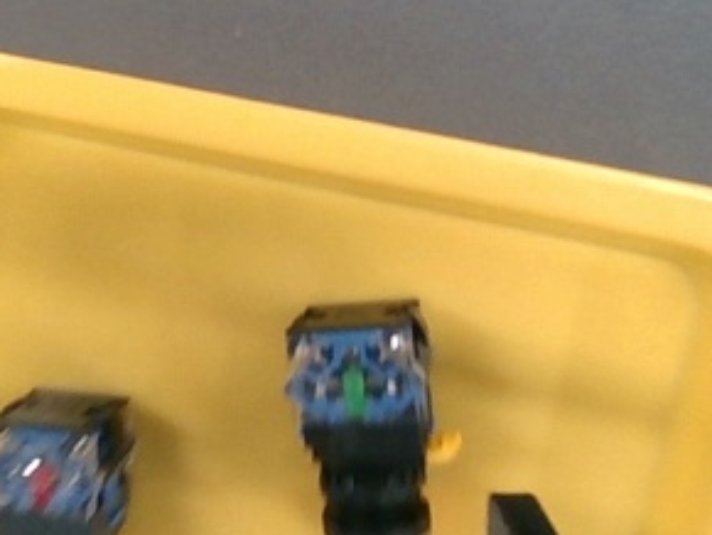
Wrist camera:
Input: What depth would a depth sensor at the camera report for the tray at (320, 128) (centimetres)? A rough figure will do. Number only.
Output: 24
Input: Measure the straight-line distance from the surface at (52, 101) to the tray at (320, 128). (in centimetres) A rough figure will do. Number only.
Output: 7
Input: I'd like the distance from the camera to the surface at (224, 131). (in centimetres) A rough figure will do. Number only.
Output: 24
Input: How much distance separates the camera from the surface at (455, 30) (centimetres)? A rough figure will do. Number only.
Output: 25
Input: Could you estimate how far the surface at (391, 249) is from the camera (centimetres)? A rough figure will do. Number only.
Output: 27
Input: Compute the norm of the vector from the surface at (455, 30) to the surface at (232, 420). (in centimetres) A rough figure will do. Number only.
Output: 13
